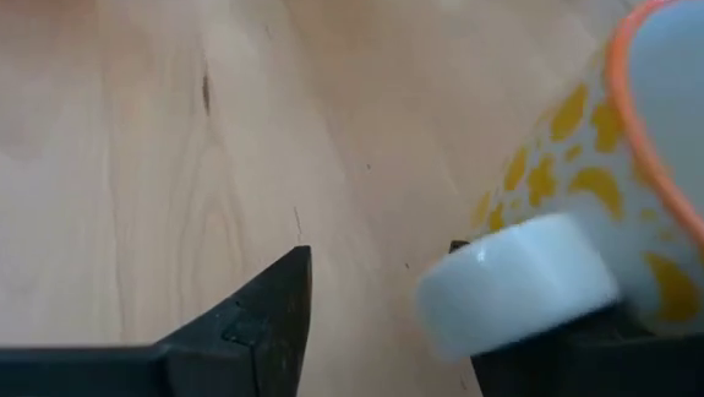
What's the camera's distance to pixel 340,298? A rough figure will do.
about 15 cm
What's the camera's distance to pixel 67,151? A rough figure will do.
about 16 cm
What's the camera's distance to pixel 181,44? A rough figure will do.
about 19 cm
